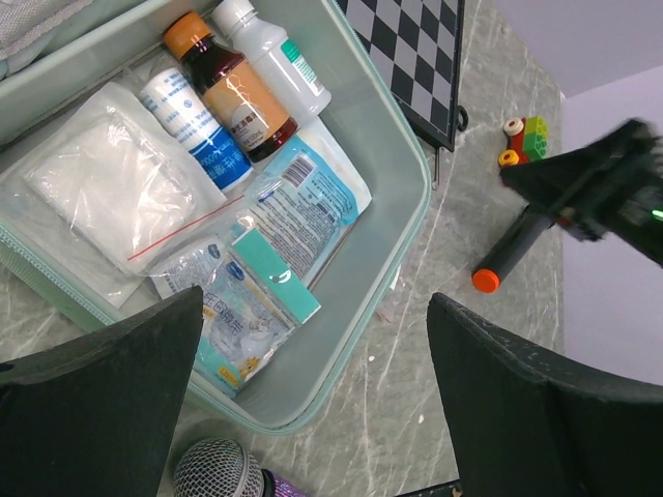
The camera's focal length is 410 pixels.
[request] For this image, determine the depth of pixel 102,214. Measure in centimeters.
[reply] 23.0 cm
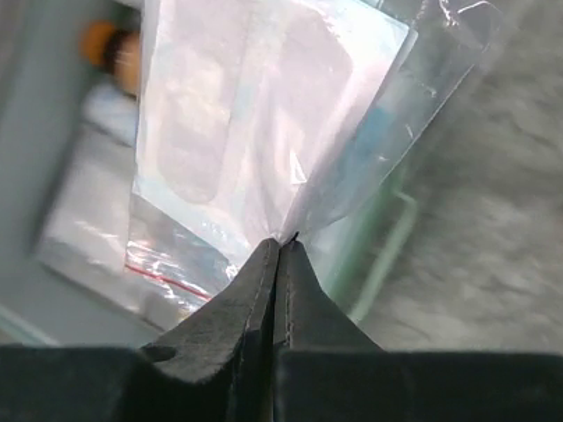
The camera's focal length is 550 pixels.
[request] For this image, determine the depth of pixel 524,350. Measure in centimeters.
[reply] 33.0 cm
